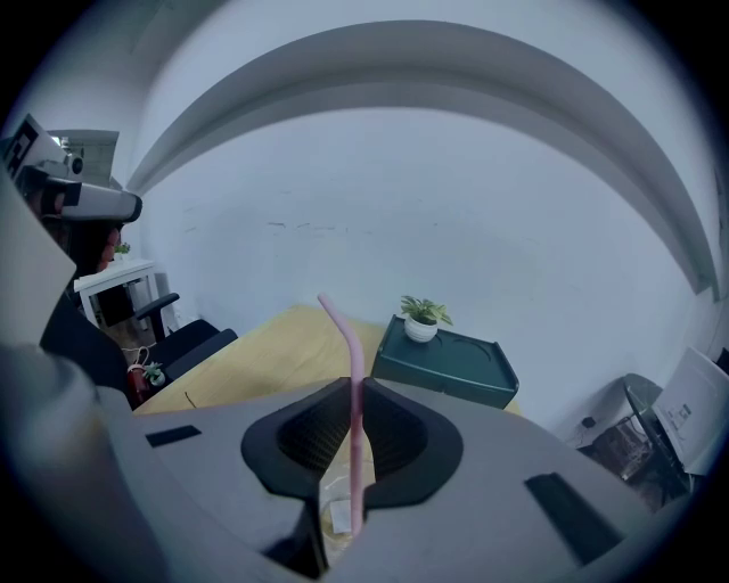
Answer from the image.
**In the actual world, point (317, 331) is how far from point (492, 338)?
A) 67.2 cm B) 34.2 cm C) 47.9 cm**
C

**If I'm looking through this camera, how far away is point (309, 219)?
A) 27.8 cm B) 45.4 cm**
B

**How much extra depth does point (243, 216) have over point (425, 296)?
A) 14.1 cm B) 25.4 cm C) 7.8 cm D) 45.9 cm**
C

